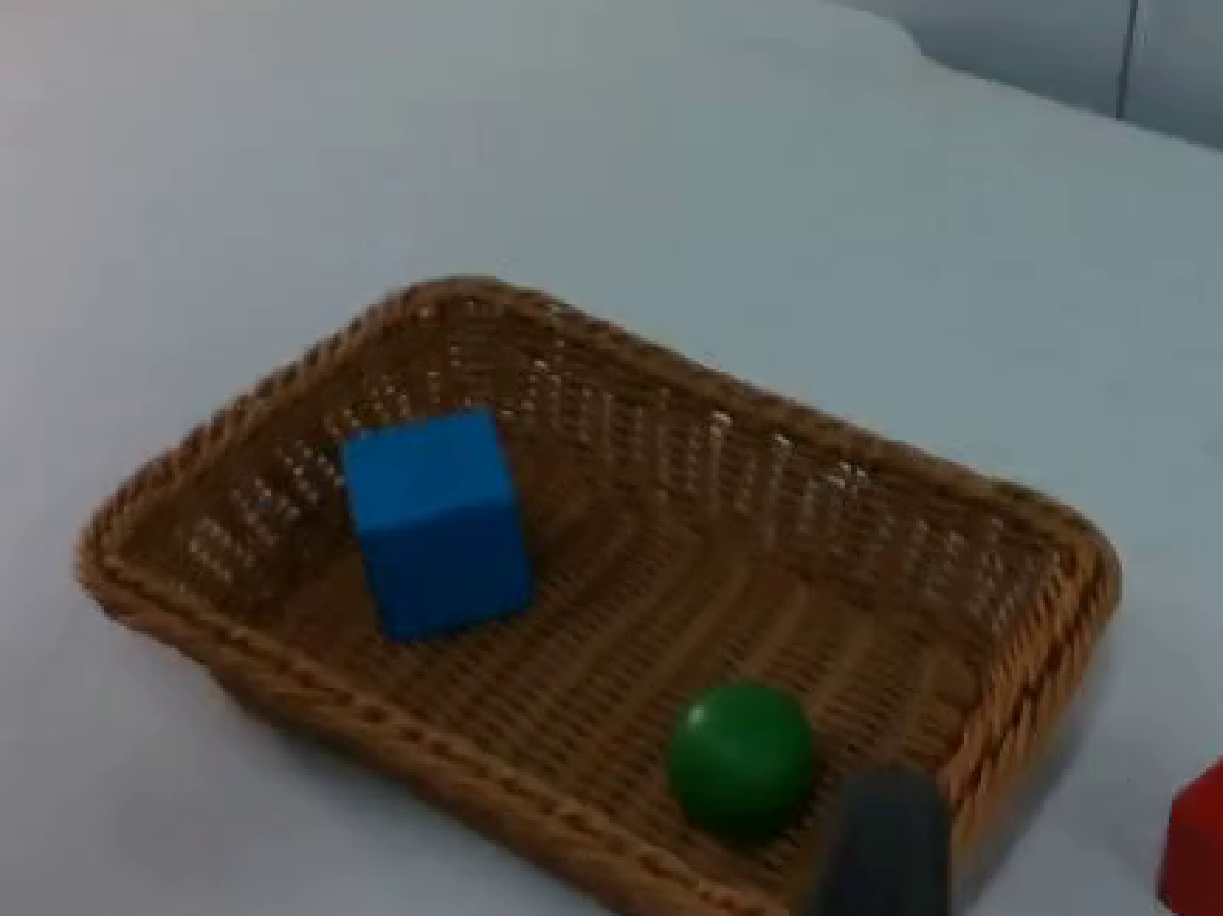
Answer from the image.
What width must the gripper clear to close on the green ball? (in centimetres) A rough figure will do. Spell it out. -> four centimetres
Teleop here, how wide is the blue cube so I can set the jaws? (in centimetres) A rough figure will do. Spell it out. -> five centimetres
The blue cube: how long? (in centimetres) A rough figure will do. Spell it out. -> seven centimetres
